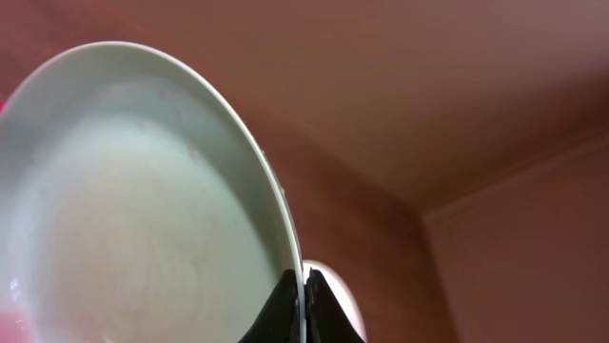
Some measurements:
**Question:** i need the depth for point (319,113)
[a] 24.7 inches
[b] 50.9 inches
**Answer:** [a] 24.7 inches

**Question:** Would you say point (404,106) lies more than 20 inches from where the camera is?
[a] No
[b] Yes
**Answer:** [b] Yes

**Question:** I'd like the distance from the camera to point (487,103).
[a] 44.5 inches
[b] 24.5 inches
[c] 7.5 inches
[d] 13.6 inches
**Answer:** [b] 24.5 inches

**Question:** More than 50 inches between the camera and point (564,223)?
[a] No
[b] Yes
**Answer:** [a] No

